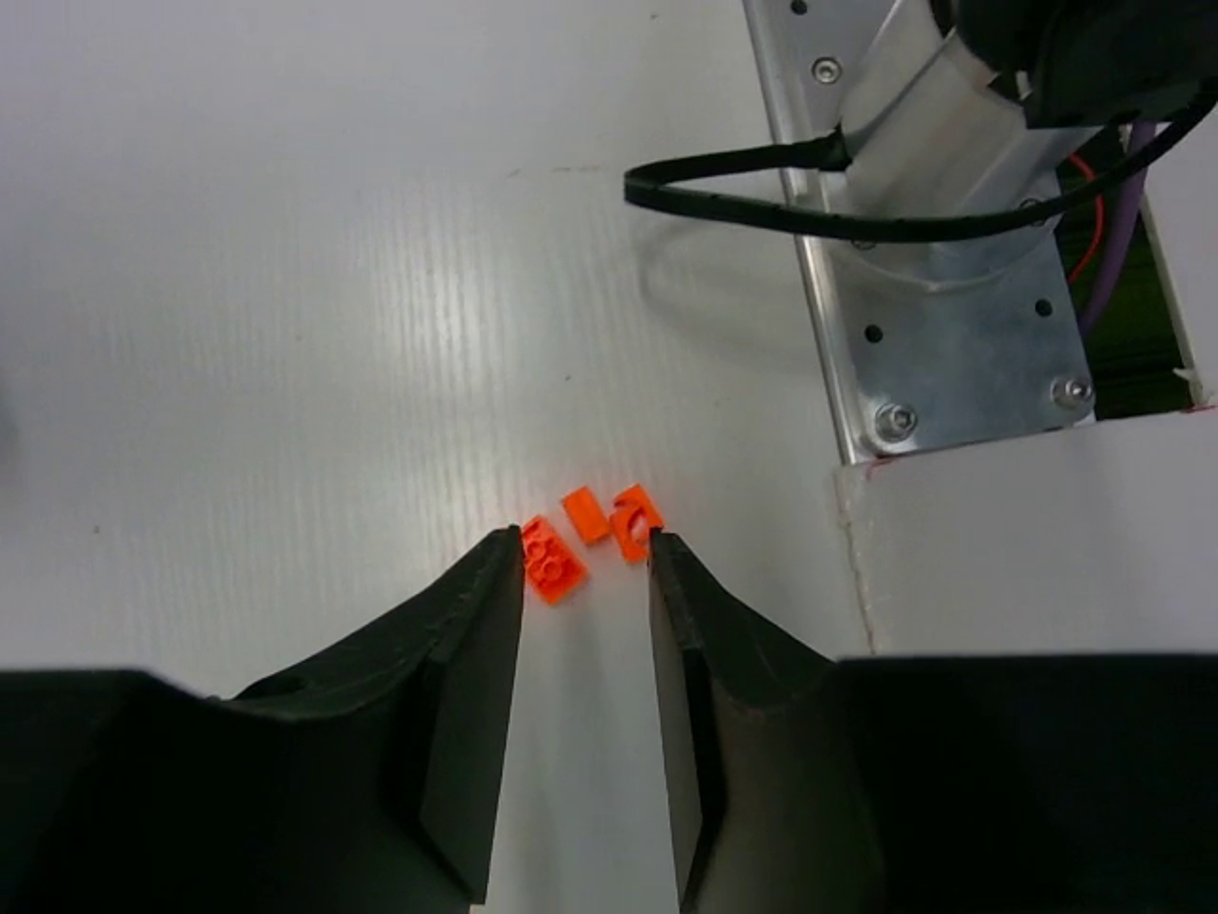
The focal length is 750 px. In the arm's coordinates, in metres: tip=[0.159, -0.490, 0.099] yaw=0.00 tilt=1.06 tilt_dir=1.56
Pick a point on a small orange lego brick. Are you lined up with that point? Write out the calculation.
Small orange lego brick: pixel (556, 572)
Going straight down, the gripper lands at: (589, 569)
Gap right in the picture ≈ -0.010 m
Gap up in the picture ≈ -0.001 m
Picture right, in the arm's axes = (cos(yaw), sin(yaw)) = (cos(0.00), sin(0.00)) = (1.000, 0.000)
Picture up, in the arm's axes = (-sin(yaw), cos(yaw)) = (0.000, 1.000)
Move = gap right × picture right + gap up × picture up = -0.010 × (1.000, 0.000) + (-0.001) × (0.000, 1.000) = (-0.010, -0.001) m
New position = tip + move = (0.159, -0.490) + (-0.010, -0.001) = (0.149, -0.491) m
Length of the move = √((-0.010)² + (-0.001)²) = 0.010 m
Lined up (within 0.02 m)? 0.010 < 0.02, so yes
